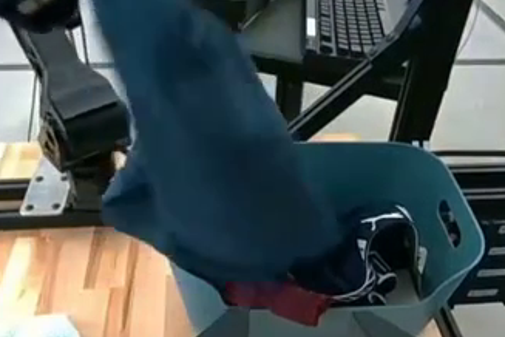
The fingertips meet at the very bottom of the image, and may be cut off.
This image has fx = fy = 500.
**Question:** Determine the left-right offset of the teal basket at 436,246 from the fingertips.
**Answer:** 6.6 inches right

**Question:** How much more forward travel do the fingers need to be level with the teal basket at 436,246?
**Answer:** 14.5 inches

